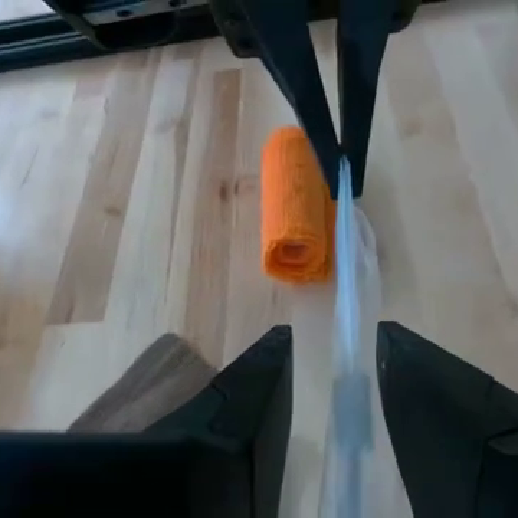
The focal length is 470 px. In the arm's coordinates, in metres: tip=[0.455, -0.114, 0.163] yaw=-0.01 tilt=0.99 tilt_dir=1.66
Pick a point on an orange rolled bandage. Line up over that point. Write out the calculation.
Orange rolled bandage: pixel (295, 202)
Spot straight below the gripper: (355, 485)
Offset right in the picture ≈ -0.022 m
Offset up in the picture ≈ 0.156 m
Picture right, in the arm's axes = (cos(yaw), sin(yaw)) = (cos(-0.01), sin(-0.01)) = (1.000, -0.010)
Picture up, in the arm's axes = (-sin(yaw), cos(yaw)) = (0.010, 1.000)
Move = offset right × picture right + offset up × picture up = -0.022 × (1.000, -0.010) + 0.156 × (0.010, 1.000) = (-0.020, 0.156) m
Target = tip + move = (0.455, -0.114) + (-0.020, 0.156) = (0.435, 0.042) m
Length of the move = √((-0.020)² + 0.156²) = 0.157 m
Lined up before moving (within 0.02 m)? 0.157 ≥ 0.02, so no
